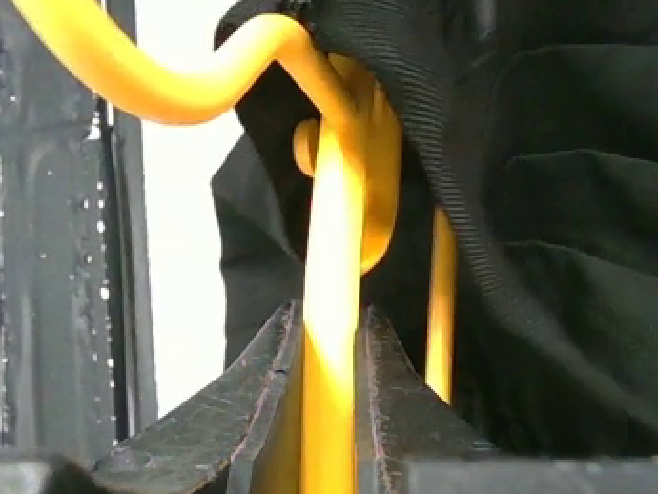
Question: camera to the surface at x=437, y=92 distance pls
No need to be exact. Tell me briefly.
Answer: I'd estimate 5 inches.

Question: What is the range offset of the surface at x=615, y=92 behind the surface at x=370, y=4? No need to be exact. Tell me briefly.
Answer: My estimate is 8 inches.

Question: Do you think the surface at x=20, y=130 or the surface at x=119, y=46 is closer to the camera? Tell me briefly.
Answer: The surface at x=119, y=46, by the look of it.

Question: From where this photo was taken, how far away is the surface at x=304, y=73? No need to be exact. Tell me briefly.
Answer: The depth is 5 inches.

